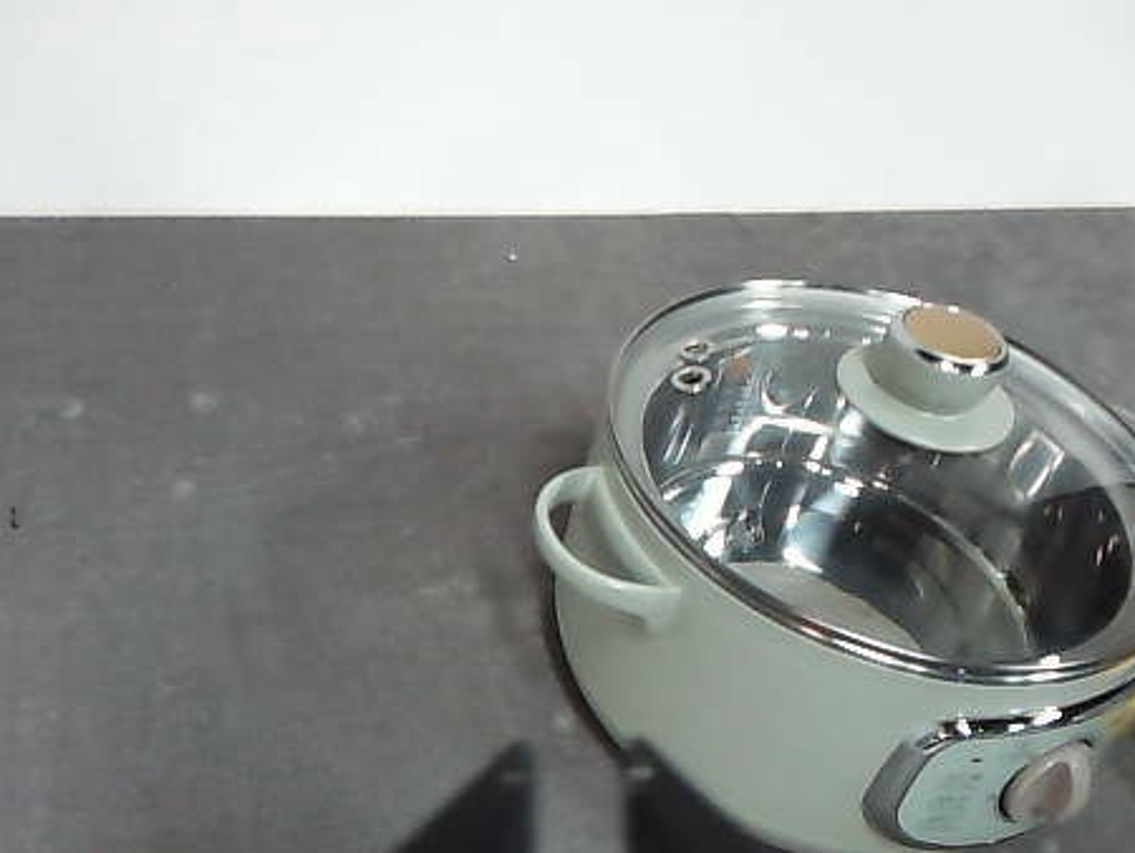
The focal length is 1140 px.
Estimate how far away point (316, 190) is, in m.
0.77
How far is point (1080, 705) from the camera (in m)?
0.40
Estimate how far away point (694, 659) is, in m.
0.42
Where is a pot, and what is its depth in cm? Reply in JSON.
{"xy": [737, 700], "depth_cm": 41.3}
